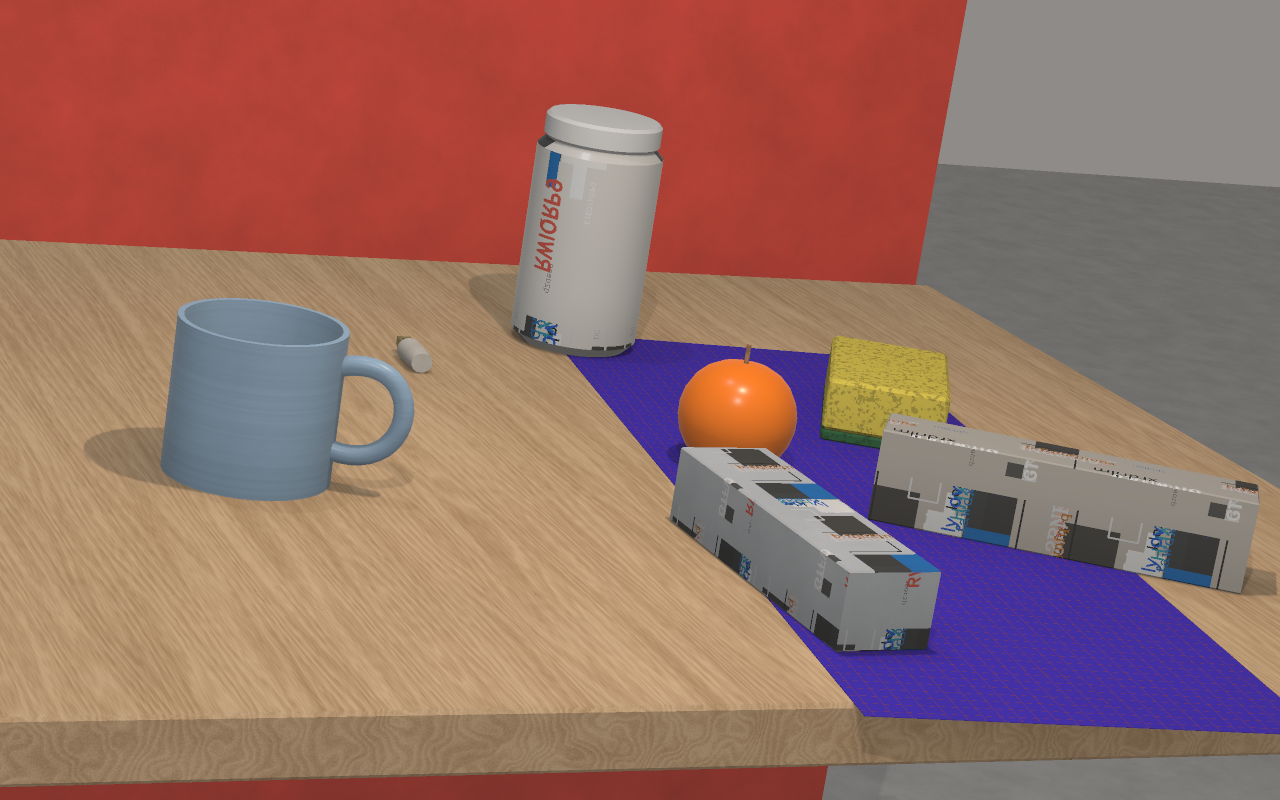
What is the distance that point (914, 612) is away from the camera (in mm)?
1374

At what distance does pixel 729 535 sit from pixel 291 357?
22.5 centimetres

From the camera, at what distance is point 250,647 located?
126.1cm

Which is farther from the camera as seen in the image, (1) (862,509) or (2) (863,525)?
(1) (862,509)

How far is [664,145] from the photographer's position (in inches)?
80.52

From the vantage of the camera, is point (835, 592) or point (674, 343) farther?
point (674, 343)

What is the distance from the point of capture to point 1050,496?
154.3cm

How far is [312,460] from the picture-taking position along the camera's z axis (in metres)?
1.455

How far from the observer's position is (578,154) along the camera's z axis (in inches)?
69.06

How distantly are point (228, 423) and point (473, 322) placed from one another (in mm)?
410

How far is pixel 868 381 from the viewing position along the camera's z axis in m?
1.693

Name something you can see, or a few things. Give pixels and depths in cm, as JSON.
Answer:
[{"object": "mug", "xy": [266, 400], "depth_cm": 143.1}, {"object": "box", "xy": [805, 549], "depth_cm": 138.8}]

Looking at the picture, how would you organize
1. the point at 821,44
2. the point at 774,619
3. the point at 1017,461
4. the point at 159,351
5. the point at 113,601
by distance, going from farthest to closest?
the point at 821,44
the point at 159,351
the point at 1017,461
the point at 774,619
the point at 113,601

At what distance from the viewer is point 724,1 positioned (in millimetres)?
2030

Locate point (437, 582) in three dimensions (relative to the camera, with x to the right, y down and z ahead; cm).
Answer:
(-9.1, 8.2, 137.3)

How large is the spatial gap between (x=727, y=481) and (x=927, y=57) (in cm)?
72.0

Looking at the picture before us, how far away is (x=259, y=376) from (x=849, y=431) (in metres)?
0.399

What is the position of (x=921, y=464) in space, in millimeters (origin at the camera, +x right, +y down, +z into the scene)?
(144, 33, 1551)
